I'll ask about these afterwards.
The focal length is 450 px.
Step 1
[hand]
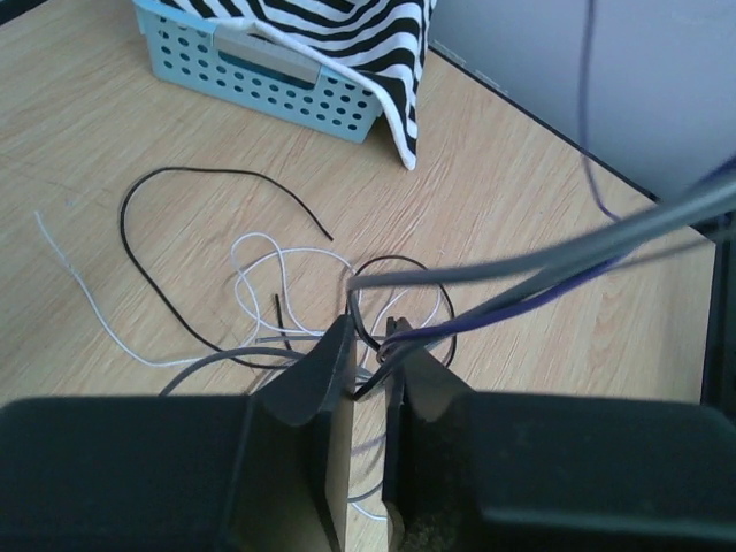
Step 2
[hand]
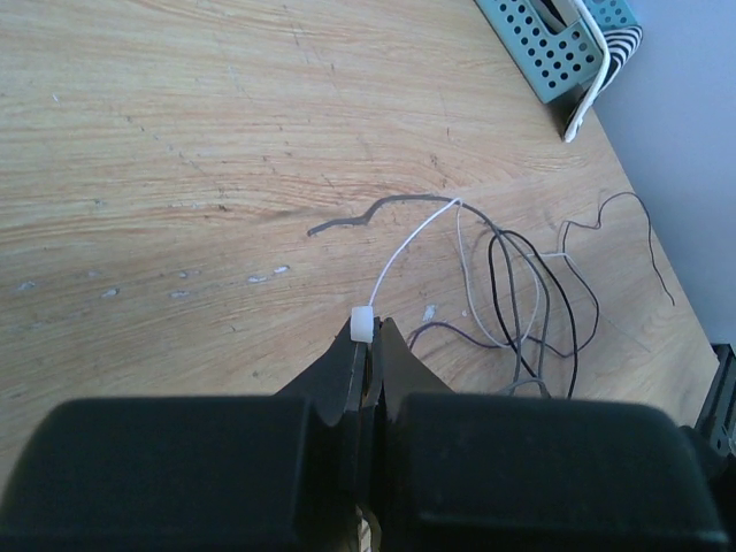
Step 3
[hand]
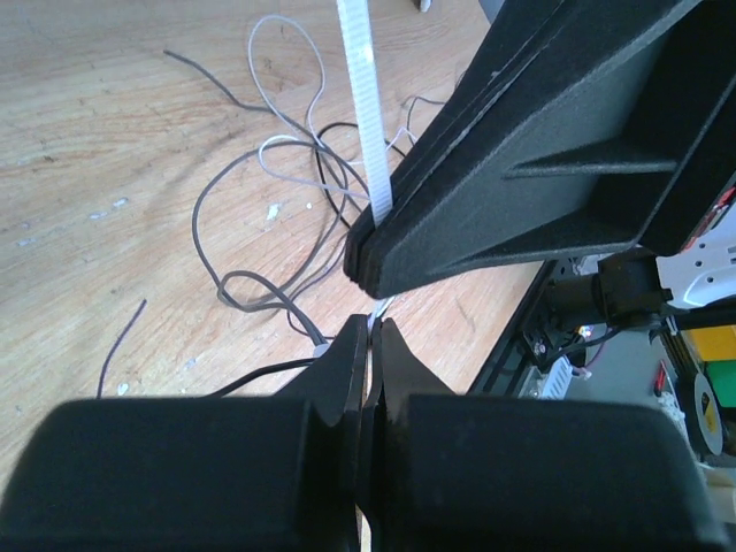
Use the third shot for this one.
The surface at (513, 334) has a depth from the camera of 52 cm.
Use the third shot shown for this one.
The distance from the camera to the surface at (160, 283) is 28 cm.
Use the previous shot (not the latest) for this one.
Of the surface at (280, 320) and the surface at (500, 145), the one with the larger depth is the surface at (500, 145).
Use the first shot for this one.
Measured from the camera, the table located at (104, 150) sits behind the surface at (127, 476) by 32 cm.
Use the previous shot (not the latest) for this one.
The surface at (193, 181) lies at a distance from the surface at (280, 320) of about 8 cm.
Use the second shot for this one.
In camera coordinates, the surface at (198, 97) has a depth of 23 cm.
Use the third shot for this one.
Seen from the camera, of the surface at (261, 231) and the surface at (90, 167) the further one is the surface at (261, 231).
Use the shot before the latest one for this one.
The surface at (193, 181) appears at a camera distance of 22 cm.
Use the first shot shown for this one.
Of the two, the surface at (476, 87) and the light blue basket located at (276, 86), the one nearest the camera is the light blue basket located at (276, 86).
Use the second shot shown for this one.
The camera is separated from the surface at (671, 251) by 70 cm.
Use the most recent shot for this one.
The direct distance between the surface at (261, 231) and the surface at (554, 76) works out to 27 cm.
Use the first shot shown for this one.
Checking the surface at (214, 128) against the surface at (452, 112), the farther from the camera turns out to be the surface at (452, 112).
